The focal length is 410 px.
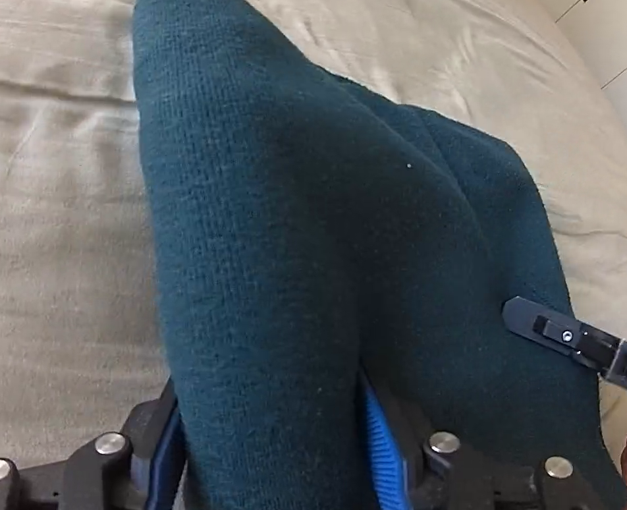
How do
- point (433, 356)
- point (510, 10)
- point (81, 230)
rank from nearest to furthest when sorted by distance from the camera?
point (81, 230) → point (433, 356) → point (510, 10)

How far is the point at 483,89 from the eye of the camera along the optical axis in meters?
0.354

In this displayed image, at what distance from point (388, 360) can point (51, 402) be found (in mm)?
104

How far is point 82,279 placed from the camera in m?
0.110

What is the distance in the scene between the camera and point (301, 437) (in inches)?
3.44

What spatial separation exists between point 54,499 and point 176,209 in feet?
0.244

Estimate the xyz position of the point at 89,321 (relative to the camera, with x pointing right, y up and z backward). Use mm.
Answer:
(-66, -20, -107)

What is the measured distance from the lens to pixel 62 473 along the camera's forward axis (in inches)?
2.45

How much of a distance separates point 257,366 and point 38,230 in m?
0.084

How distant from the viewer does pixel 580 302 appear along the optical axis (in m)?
0.291

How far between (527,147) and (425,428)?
355 millimetres

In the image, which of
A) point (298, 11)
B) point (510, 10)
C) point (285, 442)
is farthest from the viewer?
point (510, 10)

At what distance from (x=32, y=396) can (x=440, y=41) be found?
16.58 inches

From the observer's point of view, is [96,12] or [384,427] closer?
[384,427]

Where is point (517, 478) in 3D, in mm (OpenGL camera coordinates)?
(45, -47, -69)

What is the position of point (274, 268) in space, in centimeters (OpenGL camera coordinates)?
(-0.9, -0.3, -9.7)

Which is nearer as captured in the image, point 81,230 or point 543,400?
point 81,230

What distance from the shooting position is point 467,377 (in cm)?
14.0

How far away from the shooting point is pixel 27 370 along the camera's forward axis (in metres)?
0.090

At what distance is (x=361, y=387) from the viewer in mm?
104

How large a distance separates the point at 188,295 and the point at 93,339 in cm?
4.0

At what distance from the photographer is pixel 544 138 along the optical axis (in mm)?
393

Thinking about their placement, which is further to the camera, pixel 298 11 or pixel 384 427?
pixel 298 11
